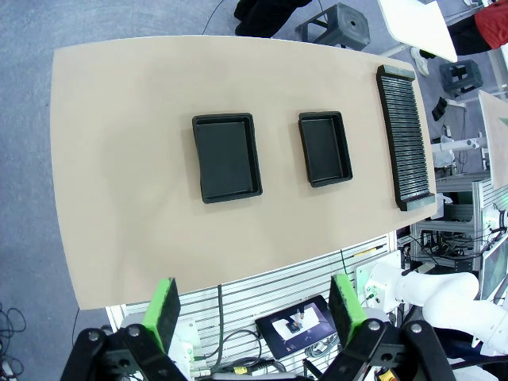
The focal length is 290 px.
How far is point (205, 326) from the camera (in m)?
0.75
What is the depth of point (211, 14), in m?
1.51
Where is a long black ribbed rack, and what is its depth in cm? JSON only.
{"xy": [413, 194], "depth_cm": 86.5}
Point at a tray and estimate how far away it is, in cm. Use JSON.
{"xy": [225, 139], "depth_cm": 64.1}
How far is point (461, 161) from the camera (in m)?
2.54
